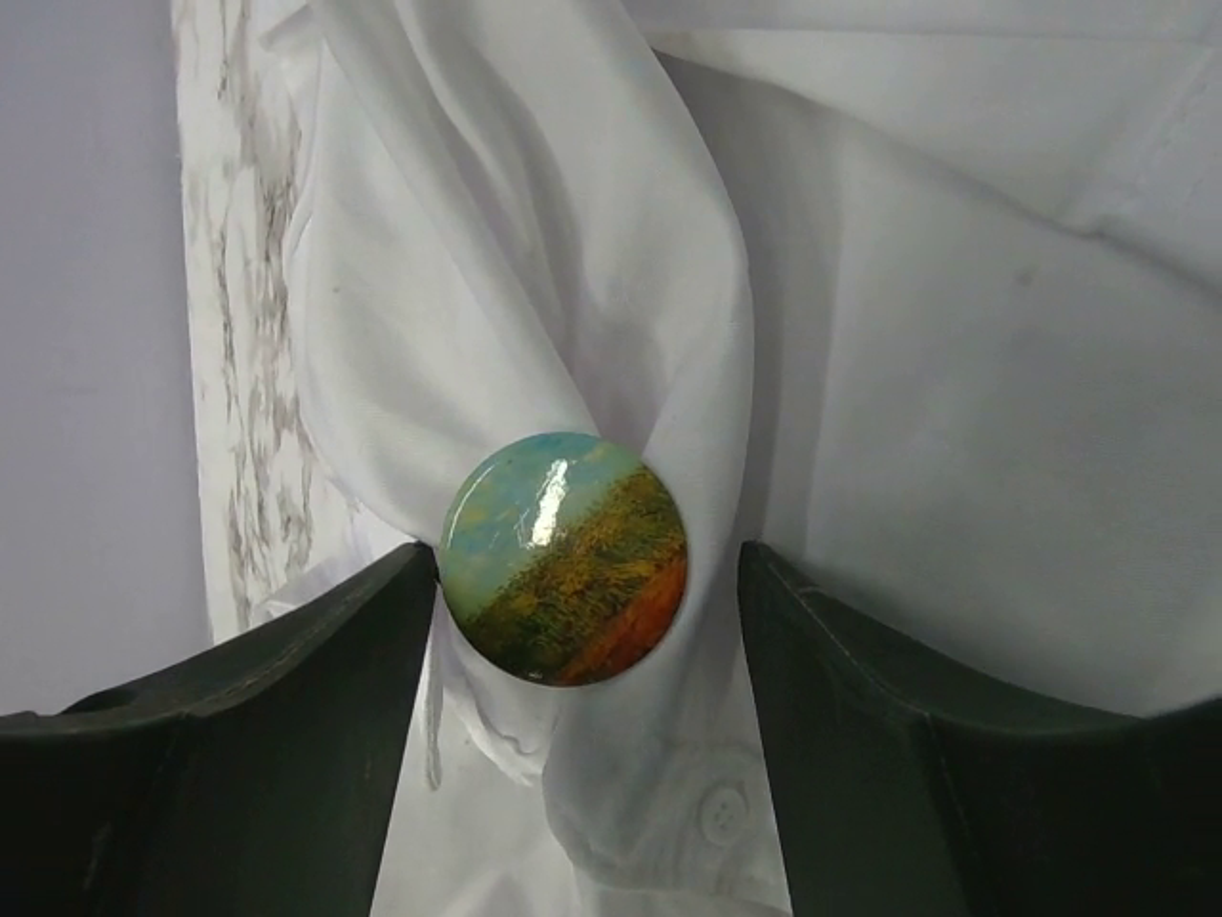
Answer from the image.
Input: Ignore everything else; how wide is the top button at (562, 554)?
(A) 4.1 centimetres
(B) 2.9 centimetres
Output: A
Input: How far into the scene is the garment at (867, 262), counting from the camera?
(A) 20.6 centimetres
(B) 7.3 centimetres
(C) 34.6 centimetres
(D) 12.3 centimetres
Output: D
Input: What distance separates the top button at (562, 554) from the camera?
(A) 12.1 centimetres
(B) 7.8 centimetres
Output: A
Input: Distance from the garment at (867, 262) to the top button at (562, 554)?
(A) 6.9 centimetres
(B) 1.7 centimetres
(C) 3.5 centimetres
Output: A
